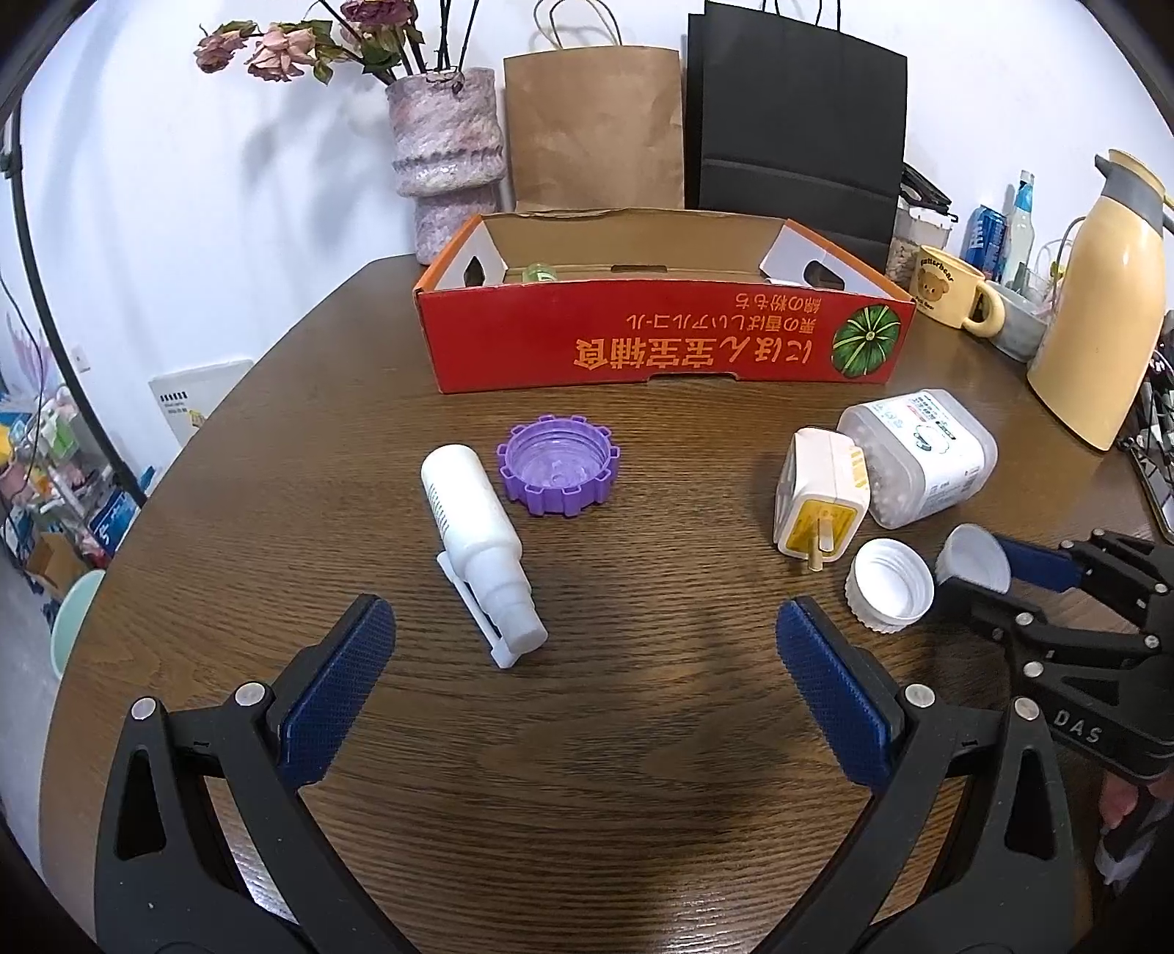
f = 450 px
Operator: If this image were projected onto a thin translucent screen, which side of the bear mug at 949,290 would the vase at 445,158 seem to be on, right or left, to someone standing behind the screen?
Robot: Right
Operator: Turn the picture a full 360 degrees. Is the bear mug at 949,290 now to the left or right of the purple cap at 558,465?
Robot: Right
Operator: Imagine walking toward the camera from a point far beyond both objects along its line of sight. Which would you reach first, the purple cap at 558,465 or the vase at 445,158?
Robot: The vase
